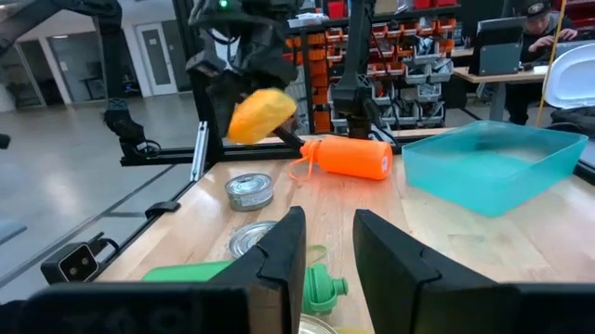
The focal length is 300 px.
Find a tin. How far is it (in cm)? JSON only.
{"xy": [248, 191], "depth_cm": 51.1}
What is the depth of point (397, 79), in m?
2.126
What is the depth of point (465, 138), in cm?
61.9
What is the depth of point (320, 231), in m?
0.439
